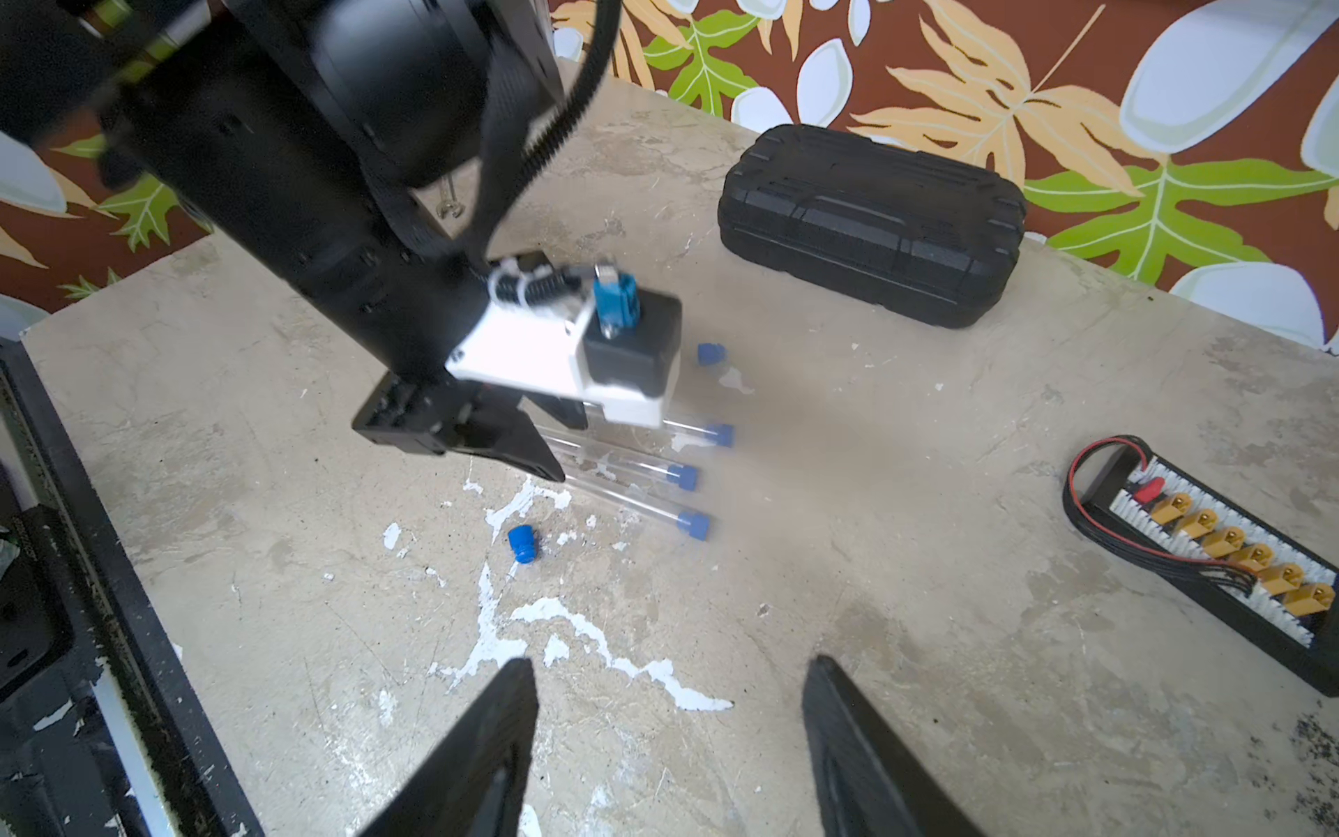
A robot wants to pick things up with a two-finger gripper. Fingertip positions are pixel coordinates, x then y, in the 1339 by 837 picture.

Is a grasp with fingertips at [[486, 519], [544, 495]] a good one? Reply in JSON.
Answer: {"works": false, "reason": "misses"}

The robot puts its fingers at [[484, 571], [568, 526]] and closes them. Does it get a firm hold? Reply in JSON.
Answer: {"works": true}

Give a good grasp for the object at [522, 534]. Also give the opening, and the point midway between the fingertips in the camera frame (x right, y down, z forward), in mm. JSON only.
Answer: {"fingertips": [[499, 559], [552, 536]], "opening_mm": 36, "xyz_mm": [-94, 82, 315]}

